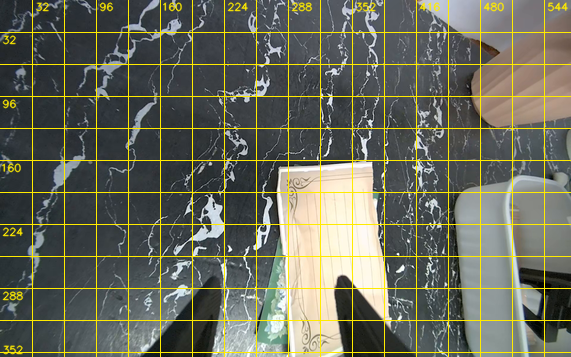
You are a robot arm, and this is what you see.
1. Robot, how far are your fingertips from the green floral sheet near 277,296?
12.5 cm
